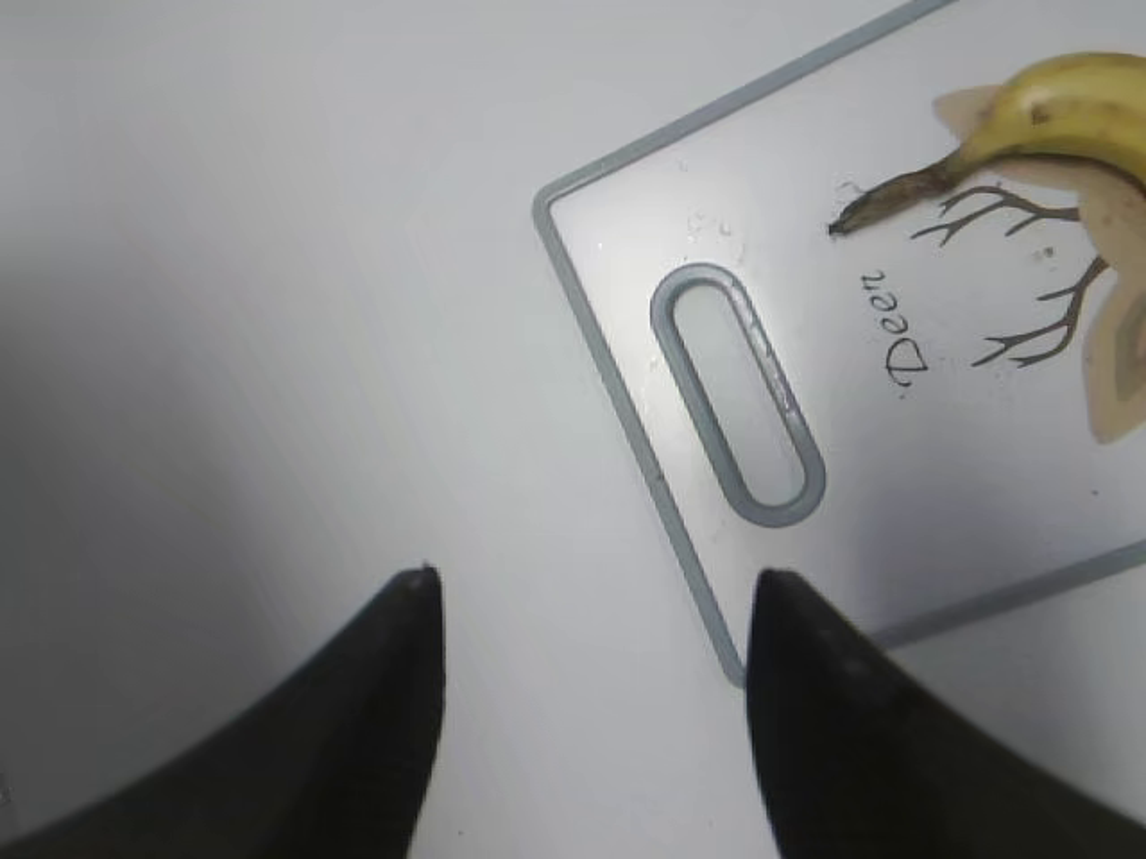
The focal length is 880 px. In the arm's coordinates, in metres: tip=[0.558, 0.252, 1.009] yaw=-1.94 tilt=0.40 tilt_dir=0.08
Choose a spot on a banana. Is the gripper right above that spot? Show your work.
Banana: at (1077, 106)
Going straight down, the gripper lands at: (690, 483)
Gap right in the image ≈ 0.128 m
Gap up in the image ≈ 0.134 m
Image right, in the arm's axes = (cos(yaw), sin(yaw)) = (cos(-1.94), sin(-1.94)) = (-0.361, -0.933)
Image up, in the arm's axes = (-sin(yaw), cos(yaw)) = (0.933, -0.361)
Move = gap right × image right + gap up × image up = 0.128 × (-0.361, -0.933) + 0.134 × (0.933, -0.361) = (0.079, -0.168) m
Target = tip + move = (0.558, 0.252) + (0.079, -0.168) = (0.637, 0.084) m
Distance to move = √(0.079² + (-0.168)²) = 0.186 m
Lined up (within 0.02 m)? 0.186 ≥ 0.02, so no
